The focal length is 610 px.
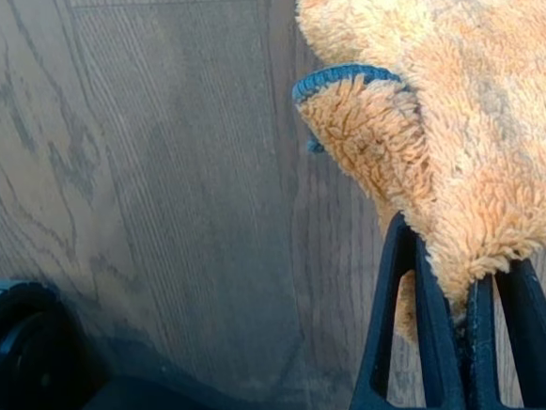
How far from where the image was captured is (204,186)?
468 mm

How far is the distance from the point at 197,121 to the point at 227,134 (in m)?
0.02

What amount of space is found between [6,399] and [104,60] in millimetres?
251

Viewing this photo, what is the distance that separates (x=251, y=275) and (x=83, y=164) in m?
0.15

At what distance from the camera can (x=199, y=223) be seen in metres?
0.48

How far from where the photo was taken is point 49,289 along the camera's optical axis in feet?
1.75

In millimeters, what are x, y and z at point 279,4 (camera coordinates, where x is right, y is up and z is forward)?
(5, 127, 400)

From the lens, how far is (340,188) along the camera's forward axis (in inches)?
17.40

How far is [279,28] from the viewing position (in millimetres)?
406

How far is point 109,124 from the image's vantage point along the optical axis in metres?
0.47

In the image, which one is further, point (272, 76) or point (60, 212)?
point (60, 212)

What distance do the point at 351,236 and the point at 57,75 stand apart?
23.1 centimetres

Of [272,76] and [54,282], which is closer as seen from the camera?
[272,76]

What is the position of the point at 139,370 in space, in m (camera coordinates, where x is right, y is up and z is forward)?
(-0.115, -0.147, 0.562)

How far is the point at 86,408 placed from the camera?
486 millimetres

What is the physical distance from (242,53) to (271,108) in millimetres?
40

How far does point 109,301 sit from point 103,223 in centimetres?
7.3

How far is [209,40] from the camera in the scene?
42.1 centimetres

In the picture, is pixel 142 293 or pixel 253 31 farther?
pixel 142 293

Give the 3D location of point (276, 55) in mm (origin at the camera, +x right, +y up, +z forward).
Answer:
(4, 98, 414)

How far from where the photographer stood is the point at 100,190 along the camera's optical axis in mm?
491
